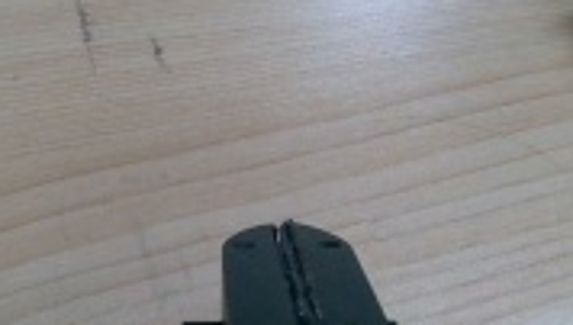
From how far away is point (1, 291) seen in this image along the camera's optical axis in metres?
0.17

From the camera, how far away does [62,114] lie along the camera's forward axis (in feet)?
0.67

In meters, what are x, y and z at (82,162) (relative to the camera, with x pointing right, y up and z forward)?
(-0.058, 0.000, 0.194)

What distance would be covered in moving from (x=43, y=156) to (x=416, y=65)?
12.3 centimetres

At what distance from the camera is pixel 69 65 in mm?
218

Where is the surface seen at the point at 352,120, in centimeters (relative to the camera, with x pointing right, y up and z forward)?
(1.9, 1.2, 21.9)

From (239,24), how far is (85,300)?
11.3 cm

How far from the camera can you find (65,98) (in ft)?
0.69

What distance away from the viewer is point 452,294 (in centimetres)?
18.5

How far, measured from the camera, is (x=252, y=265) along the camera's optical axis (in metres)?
0.10

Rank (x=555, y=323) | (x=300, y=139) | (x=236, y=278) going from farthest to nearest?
1. (x=300, y=139)
2. (x=555, y=323)
3. (x=236, y=278)

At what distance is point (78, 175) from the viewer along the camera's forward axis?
0.628ft

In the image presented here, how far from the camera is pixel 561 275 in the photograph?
0.19 meters

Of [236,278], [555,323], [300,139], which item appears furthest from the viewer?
[300,139]

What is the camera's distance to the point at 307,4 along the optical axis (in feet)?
0.82

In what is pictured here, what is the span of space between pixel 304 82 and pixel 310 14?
0.03 m

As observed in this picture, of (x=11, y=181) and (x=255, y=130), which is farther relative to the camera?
(x=255, y=130)

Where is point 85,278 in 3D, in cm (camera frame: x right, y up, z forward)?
(-5.1, -2.9, 17.2)

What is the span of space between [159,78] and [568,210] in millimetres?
126

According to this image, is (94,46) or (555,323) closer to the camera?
(555,323)

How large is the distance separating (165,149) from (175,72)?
32mm

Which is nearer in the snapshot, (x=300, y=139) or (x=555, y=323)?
(x=555, y=323)
